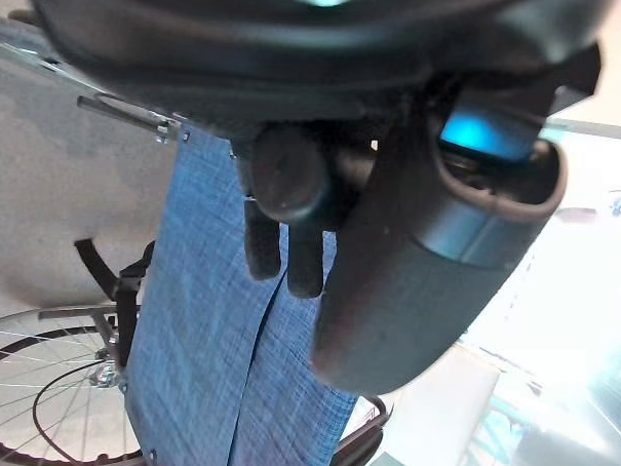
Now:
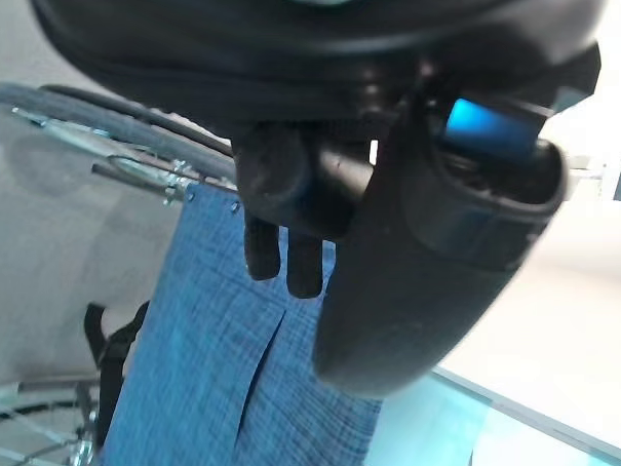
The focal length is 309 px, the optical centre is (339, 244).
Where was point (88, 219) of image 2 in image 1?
[80, 151]
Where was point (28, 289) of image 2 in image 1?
[31, 224]
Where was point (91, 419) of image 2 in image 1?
[112, 343]
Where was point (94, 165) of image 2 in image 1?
[78, 93]
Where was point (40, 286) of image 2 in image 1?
[42, 221]
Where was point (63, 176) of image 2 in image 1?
[47, 105]
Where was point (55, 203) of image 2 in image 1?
[44, 135]
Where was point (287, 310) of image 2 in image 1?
hidden
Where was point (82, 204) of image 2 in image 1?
[71, 136]
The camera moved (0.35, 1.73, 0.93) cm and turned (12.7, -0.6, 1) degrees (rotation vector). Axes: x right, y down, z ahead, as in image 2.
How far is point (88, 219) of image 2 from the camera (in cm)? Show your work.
Match in image 1: (80, 151)
Lens distortion: small
With the camera's turn undone = (80, 151) rotated by (-12.7, 0.6, -1) degrees = (94, 227)
Disparity in y = 227 - 219 = 8 px, too small to triangulate
Estimated depth: about 65.4 cm
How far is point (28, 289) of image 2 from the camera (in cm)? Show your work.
Match in image 1: (31, 224)
Lens distortion: small
With the camera's turn undone = (31, 224) rotated by (-12.7, 0.6, -1) degrees = (34, 298)
Disparity in y = 298 - 289 = 9 px, too small to triangulate
Estimated depth: about 60.3 cm
